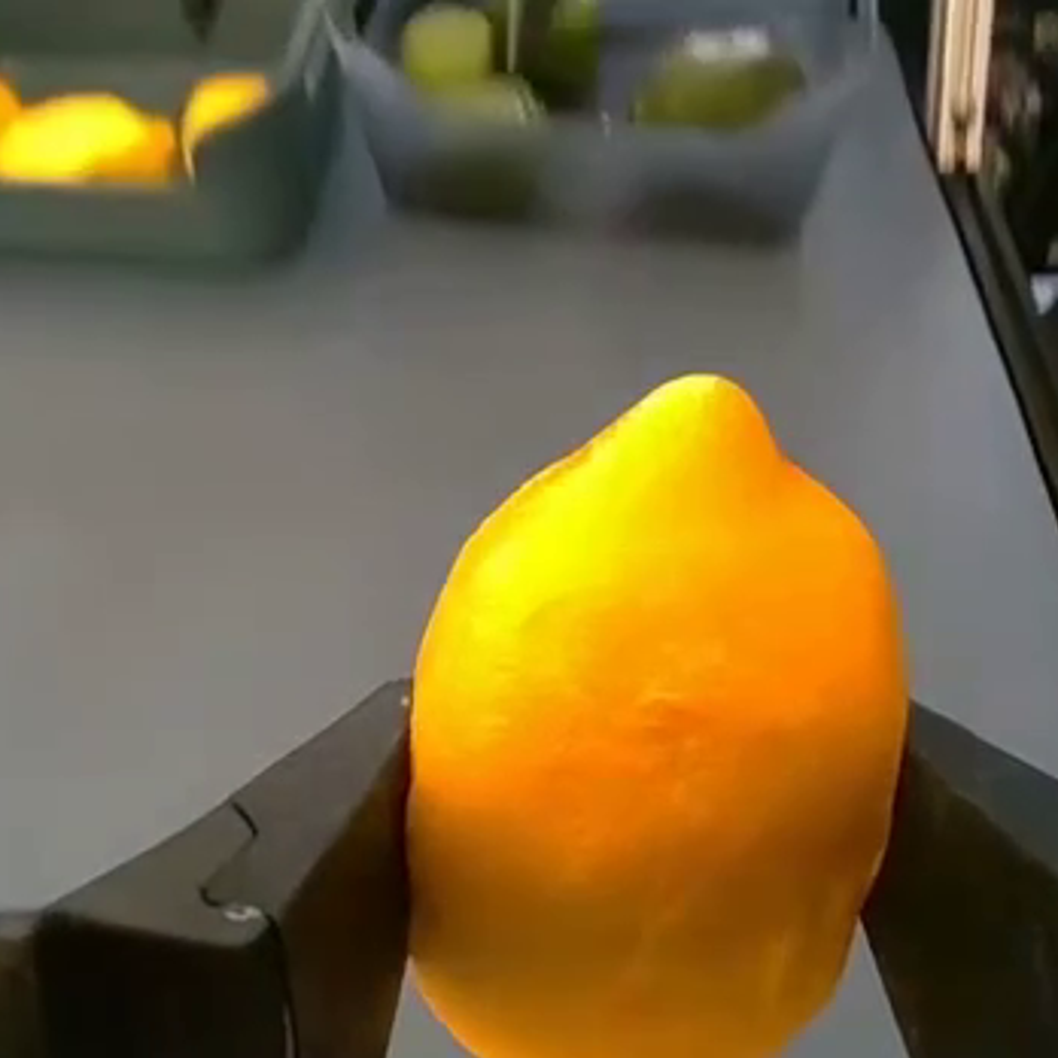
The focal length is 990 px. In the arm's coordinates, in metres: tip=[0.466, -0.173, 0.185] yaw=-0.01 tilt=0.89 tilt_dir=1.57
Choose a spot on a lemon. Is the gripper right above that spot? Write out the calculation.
Lemon: pixel (658, 746)
Going straight down, the gripper lands at: (644, 730)
Offset right in the image ≈ -0.002 m
Offset up in the image ≈ -0.011 m
Image right, in the arm's axes = (cos(yaw), sin(yaw)) = (cos(-0.01), sin(-0.01)) = (1.000, -0.010)
Image up, in the arm's axes = (-sin(yaw), cos(yaw)) = (0.010, 1.000)
Move = offset right × image right + offset up × image up = -0.002 × (1.000, -0.010) + (-0.011) × (0.010, 1.000) = (-0.002, -0.011) m
Goal = tip + move = (0.466, -0.173) + (-0.002, -0.011) = (0.464, -0.184) m
Length of the move = √((-0.002)² + (-0.011)²) = 0.011 m
Lined up (within 0.02 m)? 0.011 < 0.02, so yes
